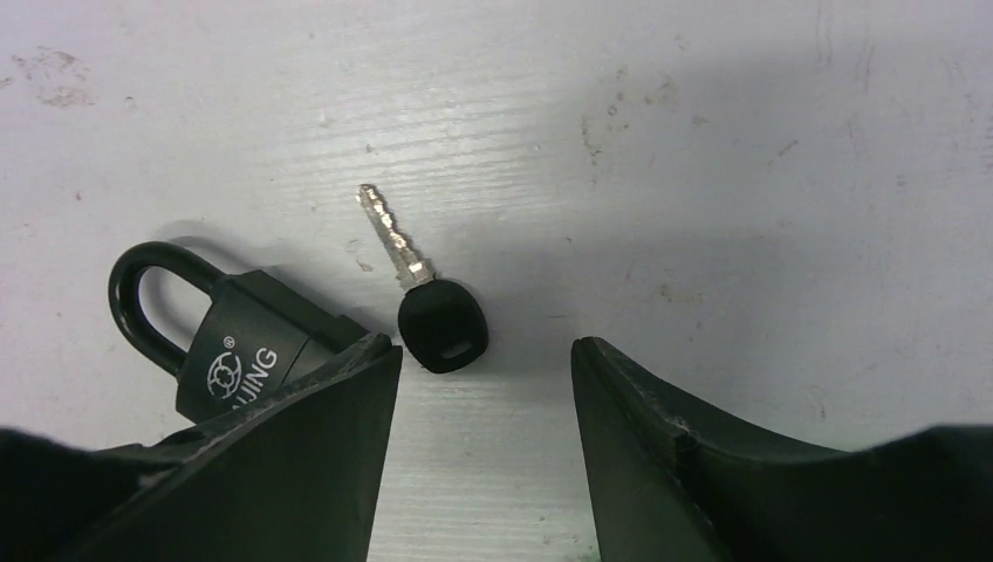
Exercise: find the lateral displacement from the fingertips to the black padlock. A rough figure will do. Reply in plain English. Answer: Maybe 61 mm left.
how far to the key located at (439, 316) from the fingertips
A rough figure will do. Reply in plain English. Answer: Approximately 16 mm.
Estimate depth: the black padlock. A rough figure will do. Reply in plain English. Answer: The depth is 145 mm.
